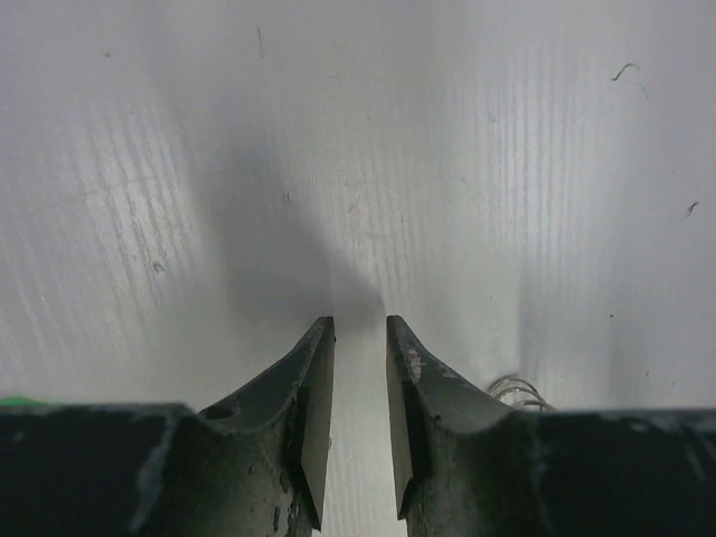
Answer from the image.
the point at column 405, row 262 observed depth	150 mm
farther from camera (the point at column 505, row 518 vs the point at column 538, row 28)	The point at column 538, row 28
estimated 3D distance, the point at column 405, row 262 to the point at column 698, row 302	144 mm
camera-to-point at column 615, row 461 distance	31 mm
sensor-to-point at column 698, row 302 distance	193 mm
